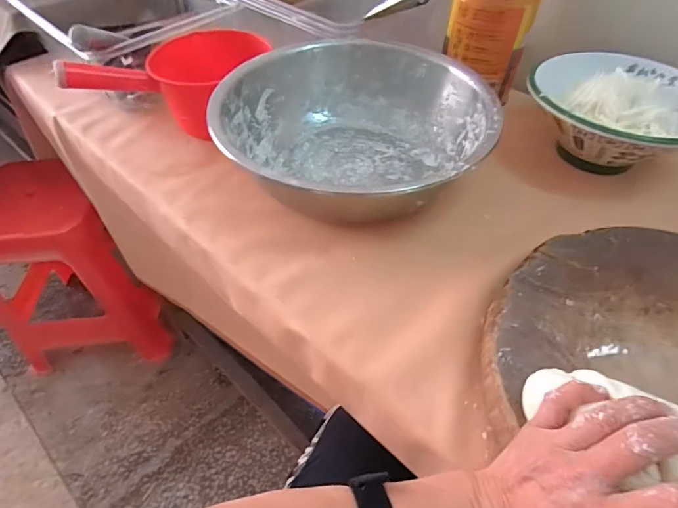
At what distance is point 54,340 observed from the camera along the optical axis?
45.44 inches

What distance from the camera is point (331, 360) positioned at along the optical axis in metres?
0.390

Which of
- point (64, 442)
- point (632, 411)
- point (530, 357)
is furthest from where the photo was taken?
point (64, 442)

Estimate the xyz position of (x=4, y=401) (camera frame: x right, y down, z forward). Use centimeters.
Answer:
(-88.4, 39.0, 108.3)

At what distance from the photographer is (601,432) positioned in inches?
9.25

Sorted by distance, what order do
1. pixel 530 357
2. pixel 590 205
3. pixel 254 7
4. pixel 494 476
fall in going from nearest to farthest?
pixel 494 476
pixel 530 357
pixel 590 205
pixel 254 7

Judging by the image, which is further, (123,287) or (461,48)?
(123,287)

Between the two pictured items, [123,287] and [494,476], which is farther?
[123,287]

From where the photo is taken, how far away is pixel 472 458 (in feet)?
1.071

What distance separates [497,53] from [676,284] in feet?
1.351

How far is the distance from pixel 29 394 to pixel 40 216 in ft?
1.781

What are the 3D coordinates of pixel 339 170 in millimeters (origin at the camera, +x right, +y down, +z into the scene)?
(1, -118, 575)

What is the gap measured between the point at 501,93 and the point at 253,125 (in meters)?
0.411

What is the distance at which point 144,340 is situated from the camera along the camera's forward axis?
1149mm

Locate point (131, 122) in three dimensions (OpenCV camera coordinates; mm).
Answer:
(-334, -212, 660)

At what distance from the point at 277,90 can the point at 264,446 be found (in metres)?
0.826

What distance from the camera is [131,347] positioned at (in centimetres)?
115.7

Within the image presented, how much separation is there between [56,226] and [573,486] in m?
1.019

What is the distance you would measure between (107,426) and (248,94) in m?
0.936

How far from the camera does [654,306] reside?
0.378 metres

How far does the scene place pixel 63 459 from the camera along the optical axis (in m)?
0.994

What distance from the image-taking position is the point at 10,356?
1160mm

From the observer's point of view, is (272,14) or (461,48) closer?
(461,48)
